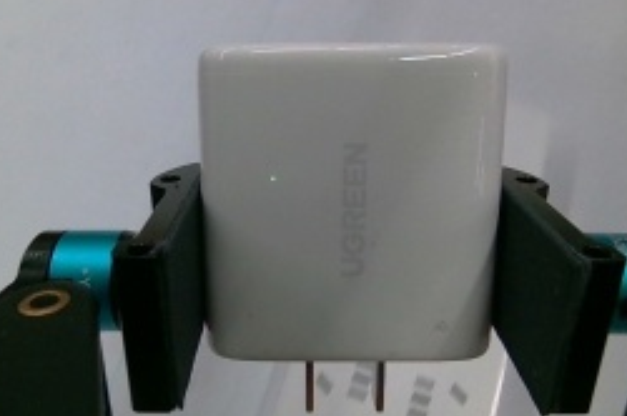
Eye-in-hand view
(1) Looking at the picture, what's the actual width of the small white plug adapter at pixel (354, 131)? A rough figure will do.
Solution: 0.05 metres
